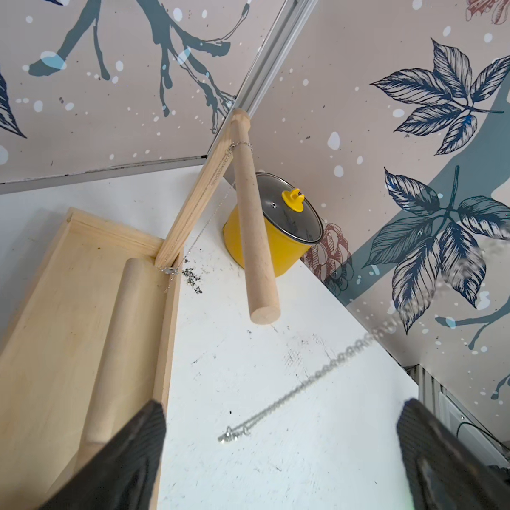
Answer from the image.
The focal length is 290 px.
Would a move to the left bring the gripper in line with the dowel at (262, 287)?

yes

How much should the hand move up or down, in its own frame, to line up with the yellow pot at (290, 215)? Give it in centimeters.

down: 9.1 cm

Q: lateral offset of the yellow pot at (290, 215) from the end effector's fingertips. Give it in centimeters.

right: 1.6 cm

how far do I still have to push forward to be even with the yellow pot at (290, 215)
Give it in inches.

16.4 in

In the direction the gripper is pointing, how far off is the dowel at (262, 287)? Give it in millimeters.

73 mm

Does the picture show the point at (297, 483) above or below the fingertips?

below

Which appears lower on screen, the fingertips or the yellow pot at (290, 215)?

the fingertips

